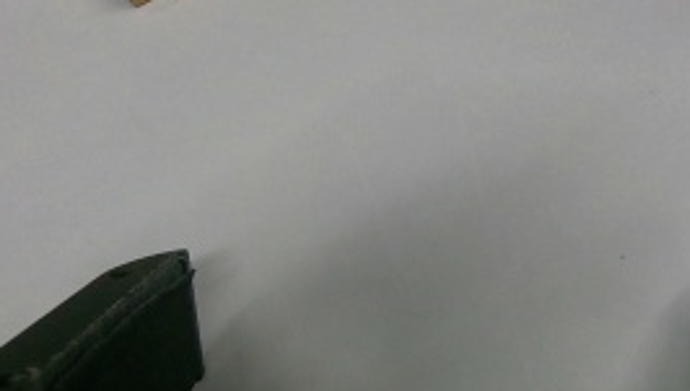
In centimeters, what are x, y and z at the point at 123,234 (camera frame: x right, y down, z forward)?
(-4.5, 0.8, 12.3)

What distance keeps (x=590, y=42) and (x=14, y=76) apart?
0.139 m

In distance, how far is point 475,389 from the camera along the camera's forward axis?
0.099m

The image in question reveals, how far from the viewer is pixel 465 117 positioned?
127mm

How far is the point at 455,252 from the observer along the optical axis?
11.2 centimetres

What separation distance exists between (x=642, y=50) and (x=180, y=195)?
11.3cm

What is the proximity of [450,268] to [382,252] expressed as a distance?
14mm

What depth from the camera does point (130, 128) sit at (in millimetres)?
136

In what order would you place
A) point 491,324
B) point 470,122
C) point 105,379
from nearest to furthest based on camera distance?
point 105,379 < point 491,324 < point 470,122

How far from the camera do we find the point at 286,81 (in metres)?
0.138

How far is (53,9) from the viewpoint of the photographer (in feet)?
0.517

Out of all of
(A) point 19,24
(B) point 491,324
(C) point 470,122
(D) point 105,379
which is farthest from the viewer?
(A) point 19,24

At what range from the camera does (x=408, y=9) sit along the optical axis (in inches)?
5.72

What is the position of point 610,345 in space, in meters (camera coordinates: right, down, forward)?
(0.050, 0.028, 0.099)

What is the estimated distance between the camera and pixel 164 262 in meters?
0.083

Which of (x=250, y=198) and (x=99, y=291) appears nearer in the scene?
(x=99, y=291)

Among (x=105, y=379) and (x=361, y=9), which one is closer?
(x=105, y=379)

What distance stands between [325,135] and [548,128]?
5.0cm

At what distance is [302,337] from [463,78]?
0.070 metres

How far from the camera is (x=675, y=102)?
0.123 meters

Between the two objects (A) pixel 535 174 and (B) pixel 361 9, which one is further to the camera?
(B) pixel 361 9

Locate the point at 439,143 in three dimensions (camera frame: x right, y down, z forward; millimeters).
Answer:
(21, -11, 125)
